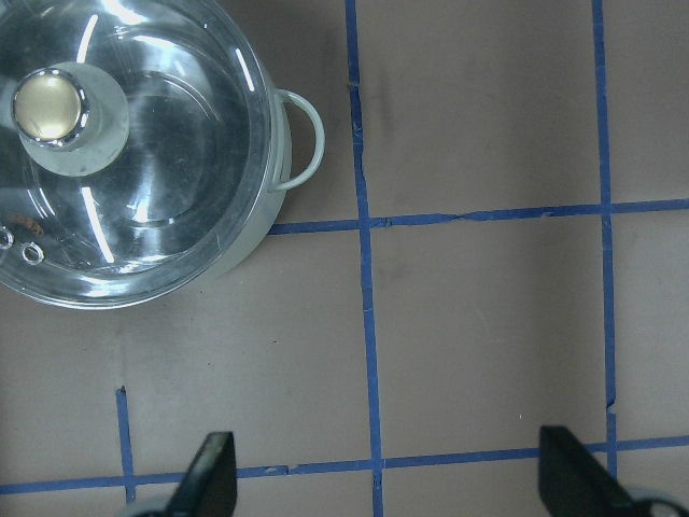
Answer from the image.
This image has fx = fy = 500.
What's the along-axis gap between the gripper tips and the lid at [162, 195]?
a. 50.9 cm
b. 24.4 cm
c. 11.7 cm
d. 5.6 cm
b. 24.4 cm
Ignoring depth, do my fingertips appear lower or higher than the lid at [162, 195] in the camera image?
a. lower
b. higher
a. lower
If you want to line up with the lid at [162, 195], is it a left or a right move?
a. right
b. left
b. left
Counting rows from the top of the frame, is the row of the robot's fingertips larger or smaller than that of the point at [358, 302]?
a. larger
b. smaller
a. larger
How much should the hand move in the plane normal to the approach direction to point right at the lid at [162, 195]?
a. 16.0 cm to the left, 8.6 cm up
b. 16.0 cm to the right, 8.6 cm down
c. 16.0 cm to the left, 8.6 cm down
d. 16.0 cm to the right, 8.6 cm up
a. 16.0 cm to the left, 8.6 cm up
